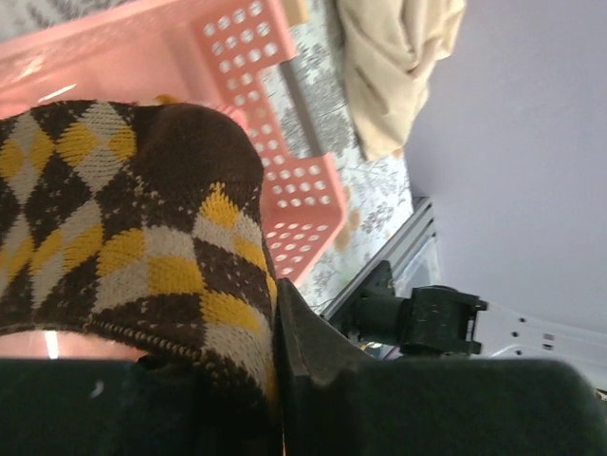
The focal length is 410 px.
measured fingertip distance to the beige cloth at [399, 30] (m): 0.43
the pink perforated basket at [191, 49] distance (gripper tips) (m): 0.26
